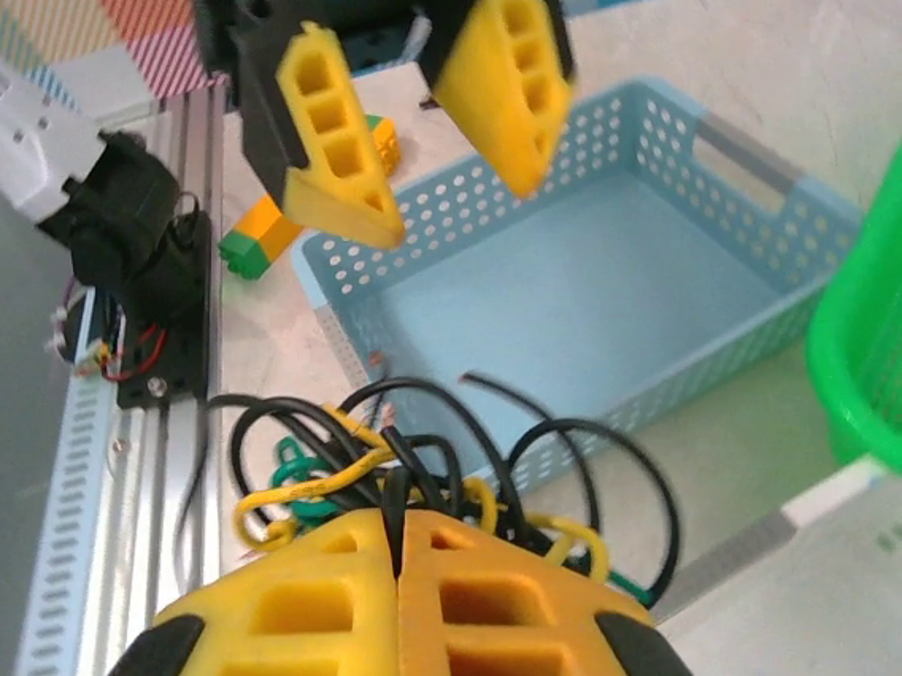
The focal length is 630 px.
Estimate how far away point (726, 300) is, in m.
0.423
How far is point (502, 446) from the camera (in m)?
0.395
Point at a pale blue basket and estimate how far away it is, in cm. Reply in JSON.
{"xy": [624, 289], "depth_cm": 44.5}
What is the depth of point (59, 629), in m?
0.387
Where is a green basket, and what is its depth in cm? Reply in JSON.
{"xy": [855, 340], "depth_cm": 30.6}
